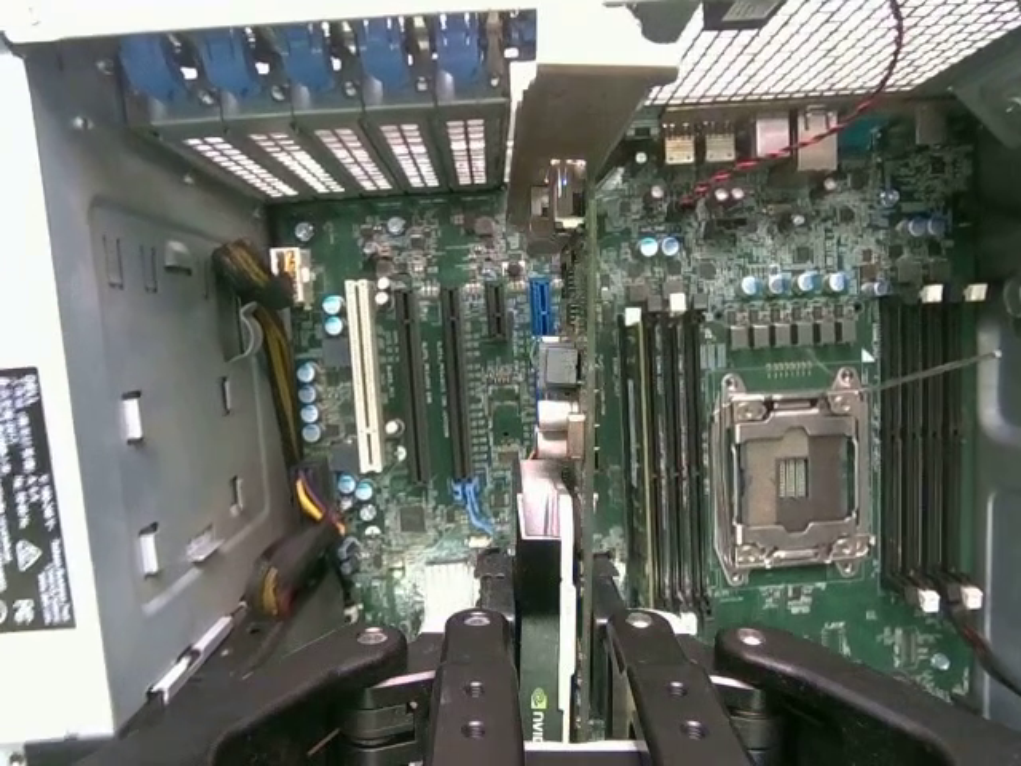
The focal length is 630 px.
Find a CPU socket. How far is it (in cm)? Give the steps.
Position in the image: (792, 454)
Endpoints: (788, 393), (795, 566)
Size in pixels = √((795 - 788)² + (566 - 393)²) = 173 px
True size ≈ 8.3 cm
Distance = focal length × true size / size in pixels = 630 × 8.3 / 173 = 30.2 cm
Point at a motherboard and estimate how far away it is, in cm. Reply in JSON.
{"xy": [763, 302], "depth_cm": 29.0}
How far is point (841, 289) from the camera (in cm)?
28.3
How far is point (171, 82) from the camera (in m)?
0.165
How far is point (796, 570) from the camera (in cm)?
30.3
